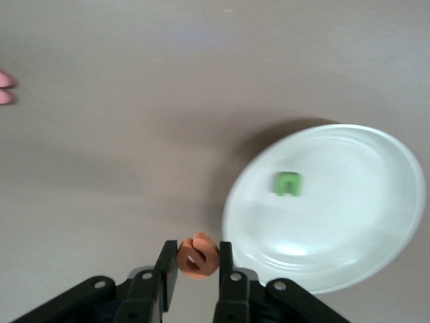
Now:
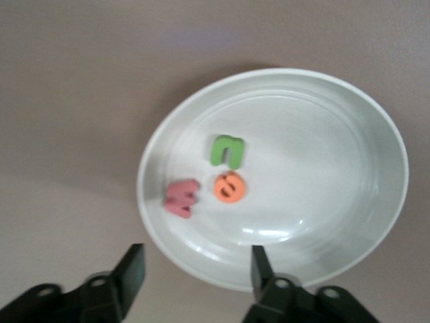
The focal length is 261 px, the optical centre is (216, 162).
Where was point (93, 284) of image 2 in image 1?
on the gripper
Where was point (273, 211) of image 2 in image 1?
[321, 229]
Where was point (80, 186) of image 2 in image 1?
[161, 219]
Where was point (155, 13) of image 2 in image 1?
[242, 86]
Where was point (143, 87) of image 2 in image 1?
[226, 138]
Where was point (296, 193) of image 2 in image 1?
[340, 213]
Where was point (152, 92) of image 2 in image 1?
[233, 141]
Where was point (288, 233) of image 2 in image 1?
[332, 246]
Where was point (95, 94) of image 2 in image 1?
[187, 144]
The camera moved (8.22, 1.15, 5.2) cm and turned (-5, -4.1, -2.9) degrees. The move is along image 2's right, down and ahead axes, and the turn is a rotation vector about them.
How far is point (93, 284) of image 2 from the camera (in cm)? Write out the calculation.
Same point in image 1: it moves with the camera, so can't triangulate
Depth by eye ~ 11.0 cm
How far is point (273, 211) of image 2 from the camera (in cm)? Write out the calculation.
Same point in image 1: (321, 229)
Lens distortion: small
With the camera's turn undone = (321, 229) rotated by (5, 4.1, 2.9) degrees = (338, 213)
Disparity in x = 338 - 273 = 65 px
Pixels from centre = 338 - 216 = 122 px
Depth = (focal length * move right - pixels from centre * move ahead) / disparity = (261 * 8.22 - 122 * 5.2) / 65 = (2145.42 - 634.4) / 65 = 1511.02 / 65 = 23.2 cm
